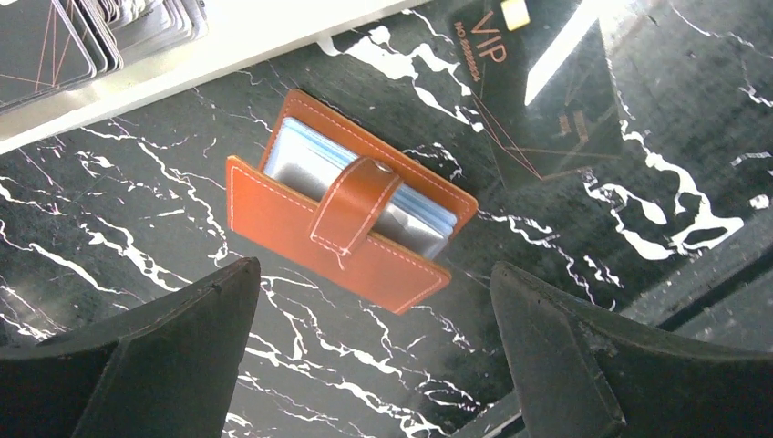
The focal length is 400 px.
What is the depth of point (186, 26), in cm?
16.4
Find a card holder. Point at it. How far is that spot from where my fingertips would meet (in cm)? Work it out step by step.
Where the fingertips would meet: at (373, 269), depth: about 14.9 cm
Card holder: at (317, 233), depth: about 15.9 cm
Forward = object depth - fingertip depth = 15.9 - 14.9 = 1.0 cm
Right of the fingertips: about -2.2 cm
Down from the fingertips: about -1.4 cm
Straight-line distance = sqrt(forward^2 + right^2 + down^2) = sqrt(1.0^2 + (-2.2)^2 + (-1.4)^2) = 2.8 cm
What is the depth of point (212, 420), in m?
0.11
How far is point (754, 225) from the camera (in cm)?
18.3
